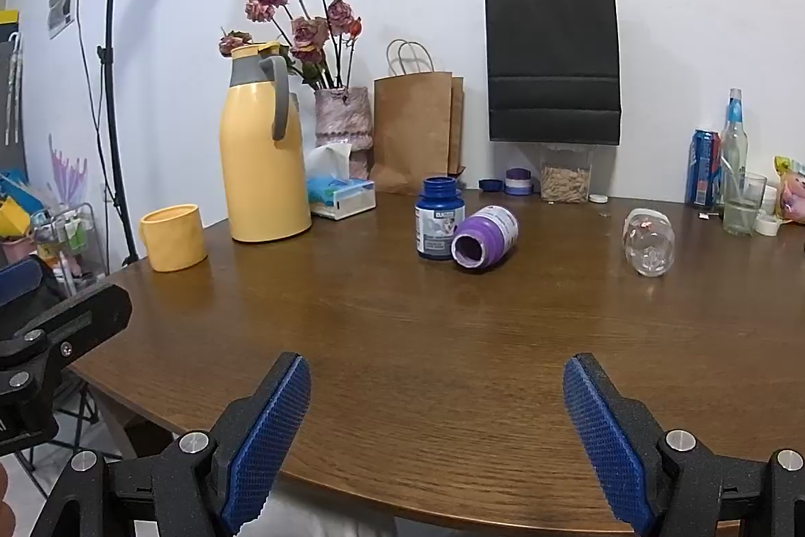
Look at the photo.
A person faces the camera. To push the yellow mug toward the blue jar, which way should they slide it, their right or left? left
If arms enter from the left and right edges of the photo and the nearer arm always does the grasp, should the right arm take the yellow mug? no
